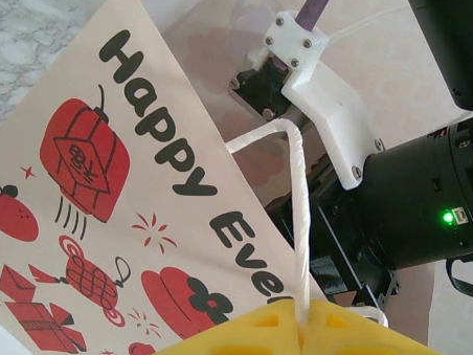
(1) Which side would I find the gift bag at <119, 236> on relative to my fingers, left or right?
Solution: left
(2) What is the projected distance from the fingertips to the gift bag at <119, 236> along the approach direction in mm? No need to be exact. Say it as you would aloud.
Solution: ninety-three millimetres
